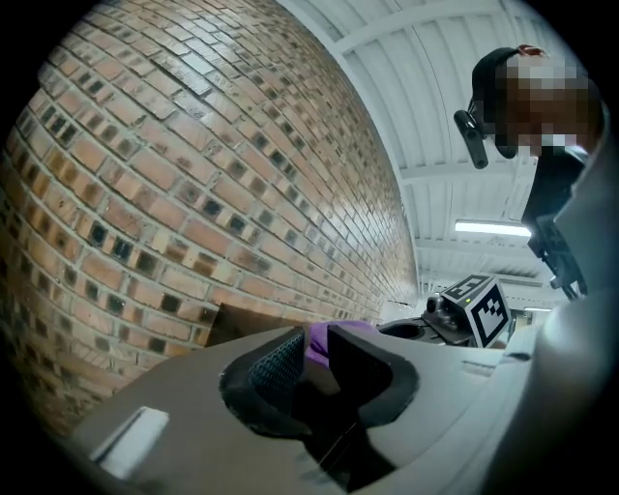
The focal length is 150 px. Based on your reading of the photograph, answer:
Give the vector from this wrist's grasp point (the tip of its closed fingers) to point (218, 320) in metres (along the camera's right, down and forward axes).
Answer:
(-0.235, 0.119, 0.181)

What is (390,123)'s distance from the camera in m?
1.15

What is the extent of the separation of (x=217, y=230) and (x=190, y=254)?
0.281 feet

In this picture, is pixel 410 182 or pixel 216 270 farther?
pixel 410 182

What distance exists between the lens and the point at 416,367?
4.3 cm

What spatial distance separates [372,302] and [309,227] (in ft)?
2.89

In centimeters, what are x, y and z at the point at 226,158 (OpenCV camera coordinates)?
(-22.1, -23.1, 30.5)

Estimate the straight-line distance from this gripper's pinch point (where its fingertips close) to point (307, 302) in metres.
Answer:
0.47

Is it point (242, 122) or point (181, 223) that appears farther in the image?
point (242, 122)

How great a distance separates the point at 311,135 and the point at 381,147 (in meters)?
0.87

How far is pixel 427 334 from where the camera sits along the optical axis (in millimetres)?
133

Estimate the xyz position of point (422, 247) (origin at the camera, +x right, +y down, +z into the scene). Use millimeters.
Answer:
(2228, -27, 2602)

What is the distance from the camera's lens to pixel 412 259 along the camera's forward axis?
2.33 meters

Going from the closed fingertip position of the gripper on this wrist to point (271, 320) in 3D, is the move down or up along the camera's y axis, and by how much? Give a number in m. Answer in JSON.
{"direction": "down", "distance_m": 0.156}

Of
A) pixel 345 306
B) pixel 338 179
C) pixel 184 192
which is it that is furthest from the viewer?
pixel 345 306

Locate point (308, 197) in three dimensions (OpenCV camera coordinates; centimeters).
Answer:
(-2.0, -18.4, 51.1)

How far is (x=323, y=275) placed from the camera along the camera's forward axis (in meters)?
0.61

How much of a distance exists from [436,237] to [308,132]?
3110 mm

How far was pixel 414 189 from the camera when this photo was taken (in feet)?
5.82

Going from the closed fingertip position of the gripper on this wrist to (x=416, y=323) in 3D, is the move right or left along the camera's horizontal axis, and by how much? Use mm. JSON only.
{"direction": "right", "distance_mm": 139}

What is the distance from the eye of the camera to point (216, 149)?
0.28 meters

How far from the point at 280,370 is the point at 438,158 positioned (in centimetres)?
215.1

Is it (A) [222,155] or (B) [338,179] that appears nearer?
(A) [222,155]

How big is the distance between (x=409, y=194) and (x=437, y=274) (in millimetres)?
2992

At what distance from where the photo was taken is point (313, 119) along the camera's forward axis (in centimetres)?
48.8

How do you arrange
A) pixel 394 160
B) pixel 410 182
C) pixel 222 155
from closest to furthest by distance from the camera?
pixel 222 155, pixel 394 160, pixel 410 182

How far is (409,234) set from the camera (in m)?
1.93
